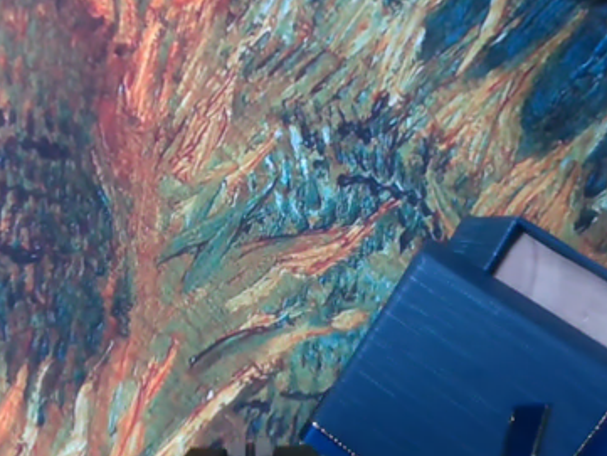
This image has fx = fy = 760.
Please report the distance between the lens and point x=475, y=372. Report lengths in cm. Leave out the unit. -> 24.5
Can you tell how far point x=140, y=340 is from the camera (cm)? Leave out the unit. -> 33.7
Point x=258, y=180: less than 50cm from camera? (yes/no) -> Yes
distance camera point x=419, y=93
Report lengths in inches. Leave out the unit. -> 13.5
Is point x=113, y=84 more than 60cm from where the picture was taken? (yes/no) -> No
